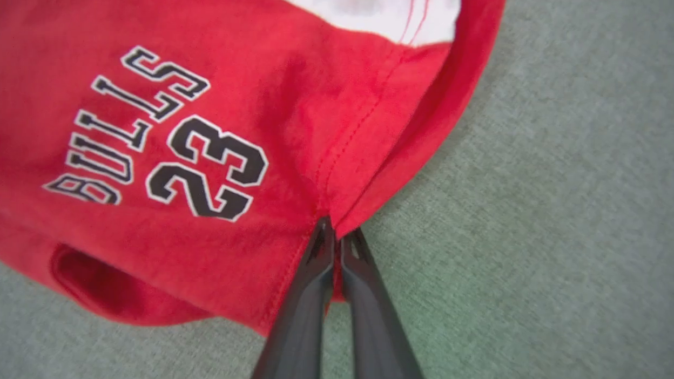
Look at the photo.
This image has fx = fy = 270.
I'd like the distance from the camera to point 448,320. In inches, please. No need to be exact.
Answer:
Roughly 4 in.
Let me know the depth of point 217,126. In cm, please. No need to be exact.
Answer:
Roughly 10 cm.
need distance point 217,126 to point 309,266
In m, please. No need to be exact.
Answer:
Roughly 0.06 m.
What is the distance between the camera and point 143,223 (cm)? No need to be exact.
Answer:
Roughly 10 cm.
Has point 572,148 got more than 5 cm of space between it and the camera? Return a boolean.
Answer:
True
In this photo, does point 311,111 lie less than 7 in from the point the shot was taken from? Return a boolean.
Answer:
True
